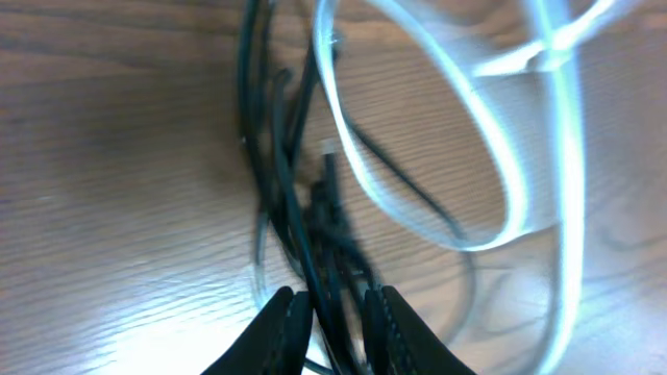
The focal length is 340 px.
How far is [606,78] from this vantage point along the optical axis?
32.7 cm

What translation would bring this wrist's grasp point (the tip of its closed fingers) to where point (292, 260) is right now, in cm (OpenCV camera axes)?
(-2.5, 0.9, 10.1)

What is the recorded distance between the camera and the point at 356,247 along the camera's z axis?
0.213m

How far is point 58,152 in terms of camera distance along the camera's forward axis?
0.503 feet

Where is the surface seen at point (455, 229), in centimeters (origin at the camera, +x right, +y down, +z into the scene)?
(8.7, 3.1, 24.6)

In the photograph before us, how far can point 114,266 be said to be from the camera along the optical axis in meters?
0.161

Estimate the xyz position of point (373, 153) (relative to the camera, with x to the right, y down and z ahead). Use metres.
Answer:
(0.024, -0.022, 0.220)

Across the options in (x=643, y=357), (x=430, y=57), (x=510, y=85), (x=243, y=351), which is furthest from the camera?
(x=643, y=357)

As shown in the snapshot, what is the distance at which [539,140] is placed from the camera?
286mm

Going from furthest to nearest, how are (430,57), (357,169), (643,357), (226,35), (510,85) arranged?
(643,357)
(510,85)
(430,57)
(357,169)
(226,35)

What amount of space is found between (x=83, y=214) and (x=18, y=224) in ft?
0.079

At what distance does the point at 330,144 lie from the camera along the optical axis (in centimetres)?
20.8

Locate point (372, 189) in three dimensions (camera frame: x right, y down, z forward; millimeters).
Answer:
(23, 1, 219)

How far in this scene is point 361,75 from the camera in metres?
0.218

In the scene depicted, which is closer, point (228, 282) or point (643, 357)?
point (228, 282)

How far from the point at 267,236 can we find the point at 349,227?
5.2 centimetres

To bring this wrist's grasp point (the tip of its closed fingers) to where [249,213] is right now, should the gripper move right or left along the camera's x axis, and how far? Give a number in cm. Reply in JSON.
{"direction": "left", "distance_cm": 4.7}

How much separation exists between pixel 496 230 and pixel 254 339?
0.796 feet

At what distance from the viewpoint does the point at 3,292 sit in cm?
14.5

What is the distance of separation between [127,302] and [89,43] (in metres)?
0.126

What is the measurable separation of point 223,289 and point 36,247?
0.084m

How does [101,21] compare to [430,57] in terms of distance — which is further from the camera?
[430,57]

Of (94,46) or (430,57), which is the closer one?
(94,46)

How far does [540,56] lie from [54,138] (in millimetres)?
346

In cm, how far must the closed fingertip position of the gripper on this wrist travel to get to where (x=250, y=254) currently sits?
10.3

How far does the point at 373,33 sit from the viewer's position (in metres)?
0.223

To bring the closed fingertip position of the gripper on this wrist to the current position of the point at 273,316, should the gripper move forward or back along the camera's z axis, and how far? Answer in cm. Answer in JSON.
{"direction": "back", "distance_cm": 2.0}
